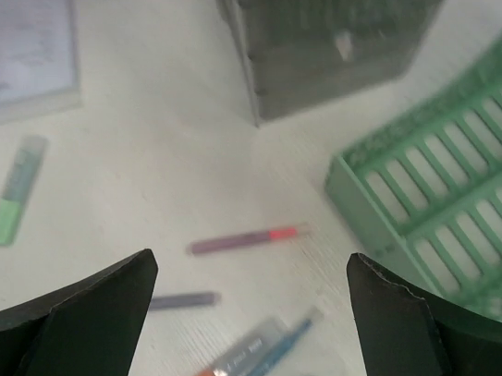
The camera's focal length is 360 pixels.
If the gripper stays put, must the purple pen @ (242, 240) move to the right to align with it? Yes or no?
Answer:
yes
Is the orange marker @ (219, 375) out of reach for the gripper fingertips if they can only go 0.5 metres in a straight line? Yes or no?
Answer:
no
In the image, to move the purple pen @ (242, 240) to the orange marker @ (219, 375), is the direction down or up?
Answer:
down
